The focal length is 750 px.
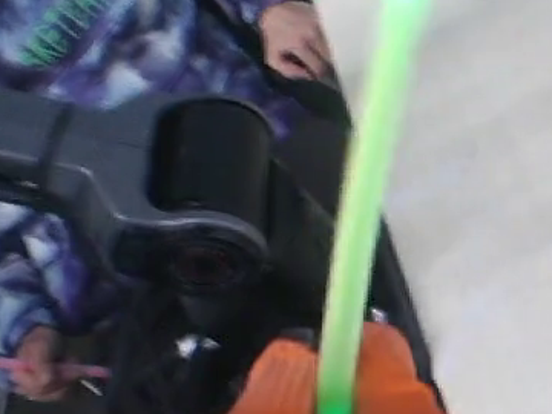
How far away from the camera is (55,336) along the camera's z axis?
3.726 feet

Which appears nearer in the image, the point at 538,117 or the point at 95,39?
the point at 538,117

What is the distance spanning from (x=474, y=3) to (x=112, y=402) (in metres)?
0.419

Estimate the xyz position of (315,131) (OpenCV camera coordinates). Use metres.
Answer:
(0.050, -0.098, 0.971)

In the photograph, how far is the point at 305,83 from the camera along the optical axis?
1.028 meters

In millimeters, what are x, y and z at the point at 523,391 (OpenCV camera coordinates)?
(131, 98, 396)

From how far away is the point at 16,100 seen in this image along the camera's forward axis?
15.46 inches

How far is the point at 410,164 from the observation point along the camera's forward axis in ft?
1.796

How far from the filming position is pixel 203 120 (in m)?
0.397

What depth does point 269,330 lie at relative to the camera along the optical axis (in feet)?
1.502

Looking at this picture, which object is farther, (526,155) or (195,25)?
(195,25)

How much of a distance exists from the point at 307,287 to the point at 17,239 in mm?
877

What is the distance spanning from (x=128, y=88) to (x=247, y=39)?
20.3 cm

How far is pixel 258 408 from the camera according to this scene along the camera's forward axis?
0.293 feet

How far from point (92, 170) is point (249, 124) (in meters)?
0.085

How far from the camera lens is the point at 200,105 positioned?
0.405m

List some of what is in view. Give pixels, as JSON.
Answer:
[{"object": "stick", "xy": [370, 183]}]

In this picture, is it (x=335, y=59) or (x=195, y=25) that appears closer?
(x=335, y=59)
